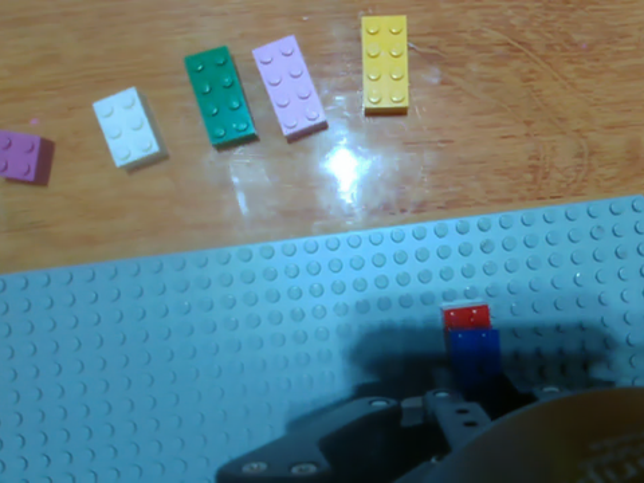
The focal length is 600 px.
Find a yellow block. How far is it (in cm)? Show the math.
Position in the image: (384, 28)
Opposite edges: (364, 65), (407, 65)
Size in pixels = 407 - 364 = 43 px
True size ~ 1.5 cm
Distance from the camera = focal length * true size / size in pixels = 600 * 1.5 / 43 = 20.9 cm
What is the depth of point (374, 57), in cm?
21.6
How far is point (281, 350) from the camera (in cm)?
21.9
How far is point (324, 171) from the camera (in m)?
0.224
